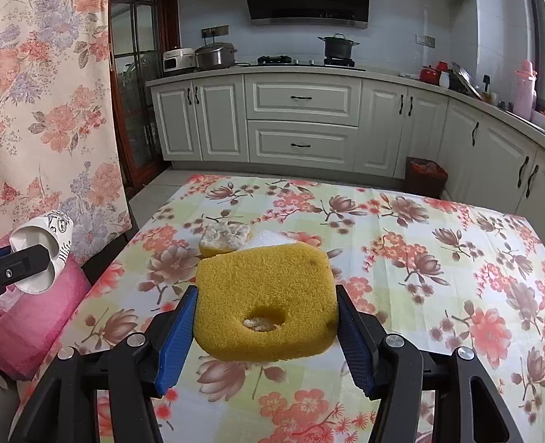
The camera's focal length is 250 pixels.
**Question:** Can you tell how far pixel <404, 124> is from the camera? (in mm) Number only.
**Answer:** 1358

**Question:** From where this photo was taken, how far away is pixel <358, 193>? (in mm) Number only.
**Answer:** 446

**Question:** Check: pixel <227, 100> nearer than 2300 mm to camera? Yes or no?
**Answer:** yes

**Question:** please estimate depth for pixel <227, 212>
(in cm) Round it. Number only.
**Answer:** 41

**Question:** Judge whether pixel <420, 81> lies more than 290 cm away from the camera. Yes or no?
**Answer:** no

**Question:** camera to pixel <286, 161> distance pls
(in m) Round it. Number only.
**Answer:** 1.71

